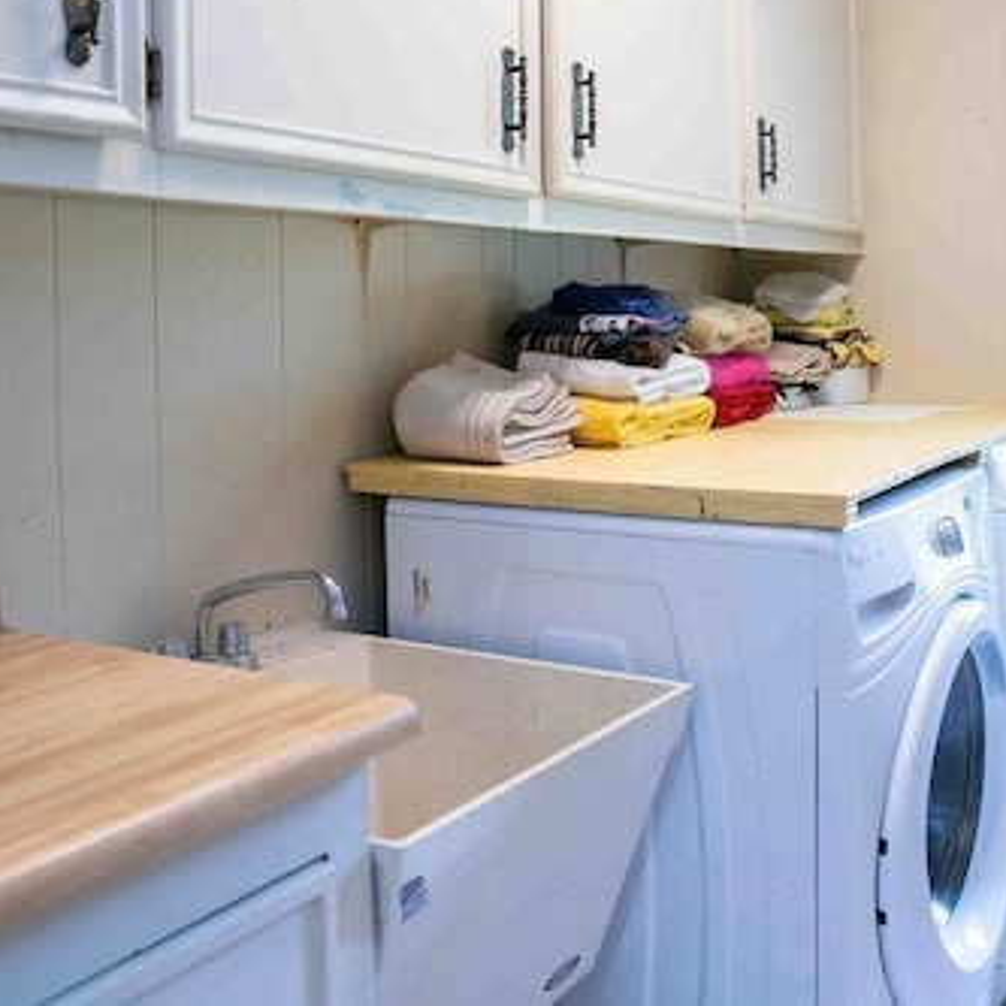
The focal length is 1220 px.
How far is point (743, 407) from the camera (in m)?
2.334
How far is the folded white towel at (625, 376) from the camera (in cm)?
198.5
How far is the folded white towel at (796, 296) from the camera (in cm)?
281.8
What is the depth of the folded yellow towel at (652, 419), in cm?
192.0
